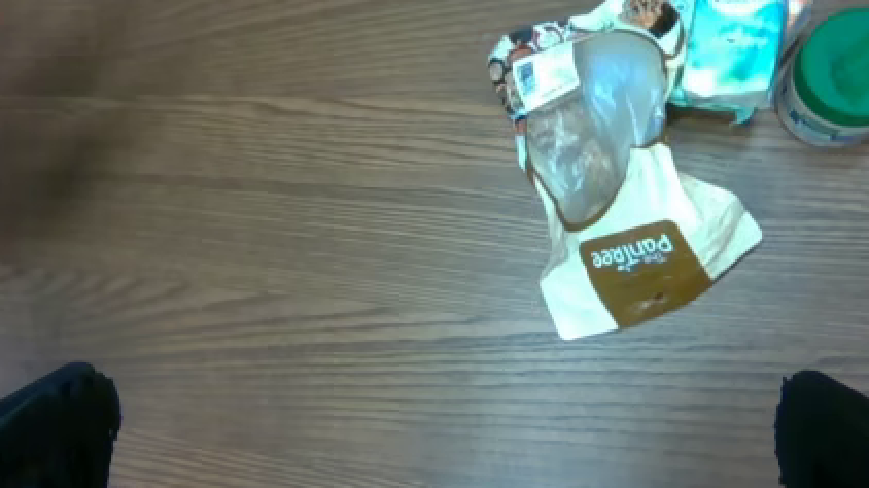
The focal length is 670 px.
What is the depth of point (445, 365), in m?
0.482
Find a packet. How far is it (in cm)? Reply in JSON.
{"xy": [651, 231], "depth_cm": 40.1}
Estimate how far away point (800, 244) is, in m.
0.436
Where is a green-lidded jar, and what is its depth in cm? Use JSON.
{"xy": [857, 77], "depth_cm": 37.2}
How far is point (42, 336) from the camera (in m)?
0.584
